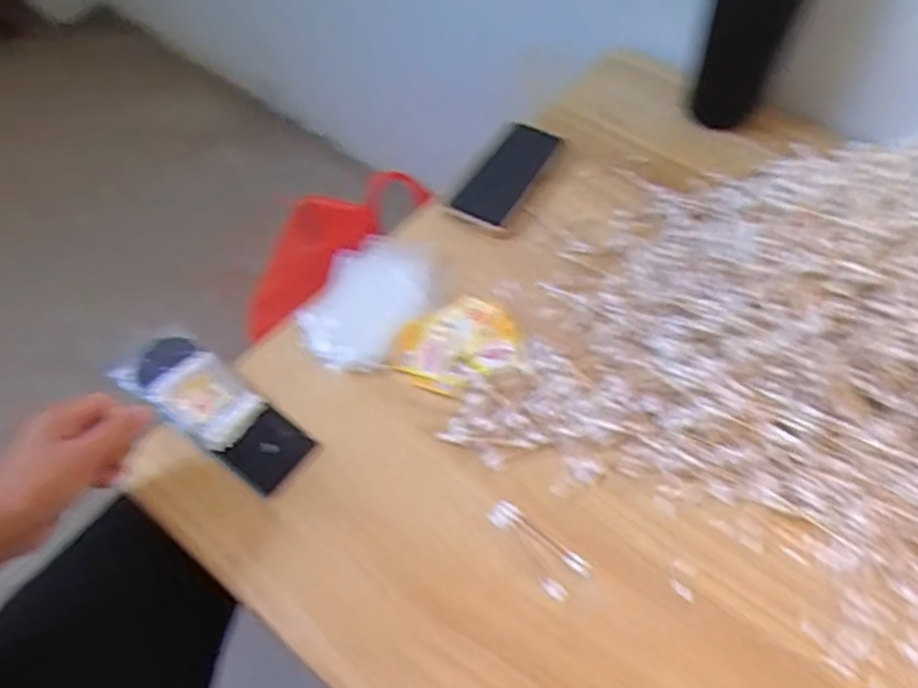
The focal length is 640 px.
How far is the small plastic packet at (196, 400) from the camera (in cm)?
52.9
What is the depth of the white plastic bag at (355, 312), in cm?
56.6
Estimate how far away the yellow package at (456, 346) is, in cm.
55.0
